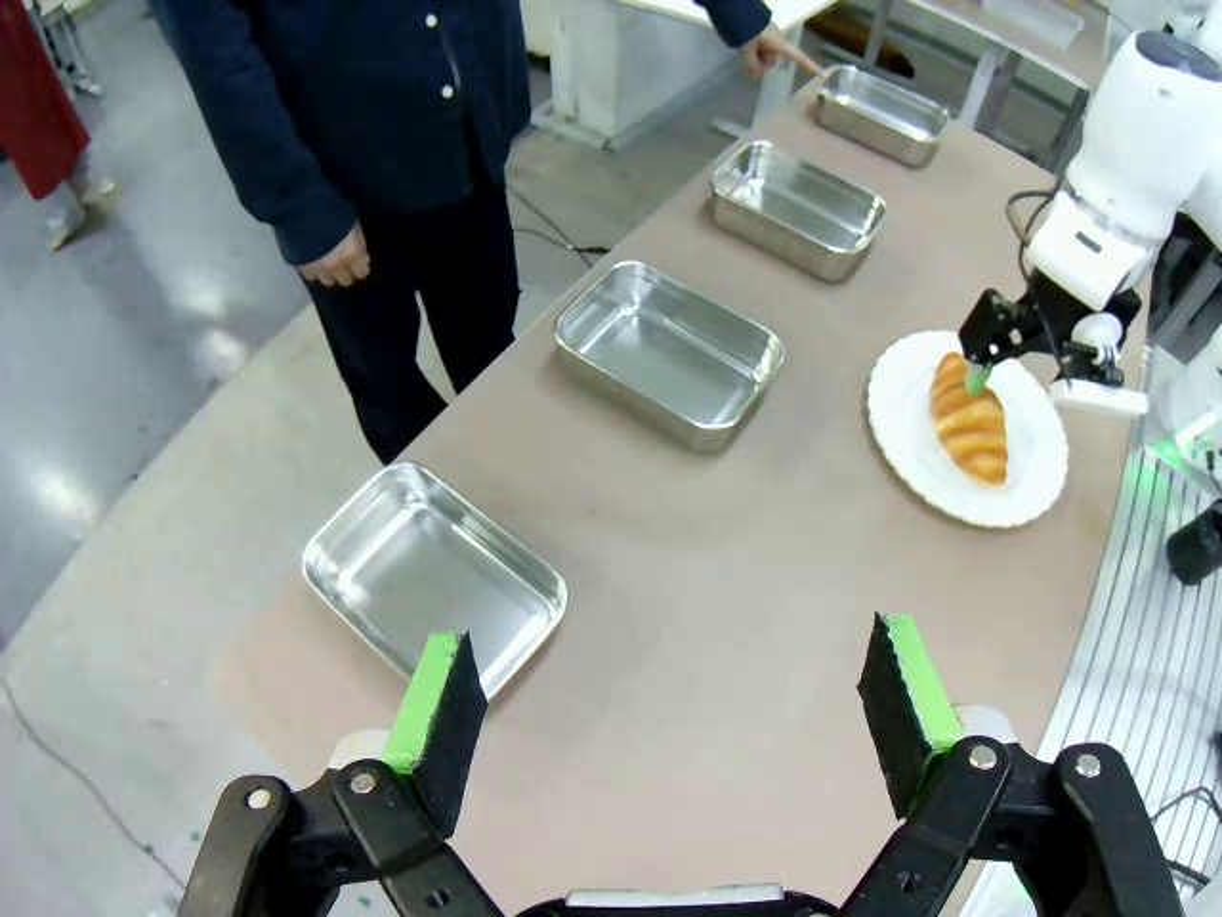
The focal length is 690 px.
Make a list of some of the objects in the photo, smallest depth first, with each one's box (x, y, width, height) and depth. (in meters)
1. silver metal tray: [302, 462, 265, 235]; 0.530 m
2. brown croissant bread: [930, 353, 78, 132]; 0.577 m
3. white plate: [867, 331, 200, 196]; 0.626 m
4. silver metal tray: [556, 262, 227, 191]; 0.634 m
5. black cup: [1167, 501, 55, 84]; 0.659 m
6. silver metal tray: [712, 141, 174, 142]; 0.762 m
7. silver metal tray: [815, 65, 136, 103]; 0.873 m

